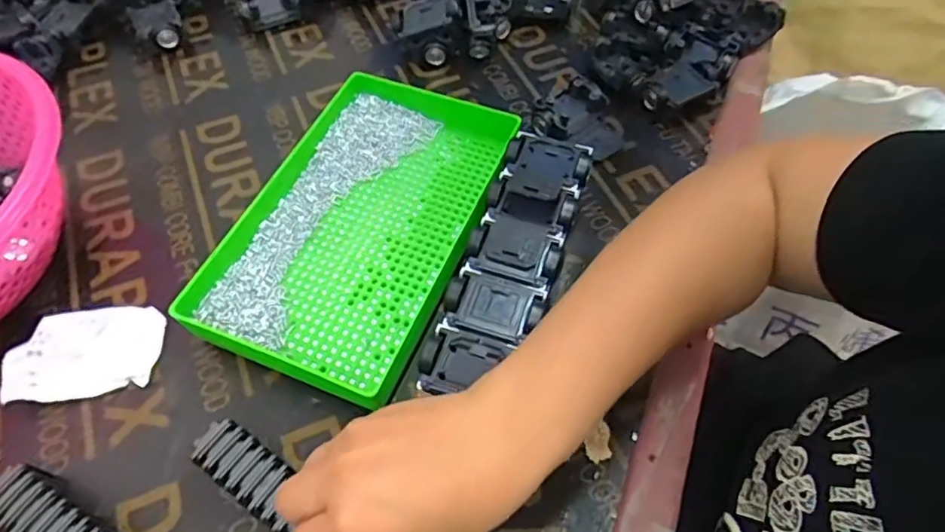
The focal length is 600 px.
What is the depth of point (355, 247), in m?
0.416
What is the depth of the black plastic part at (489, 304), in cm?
38.2
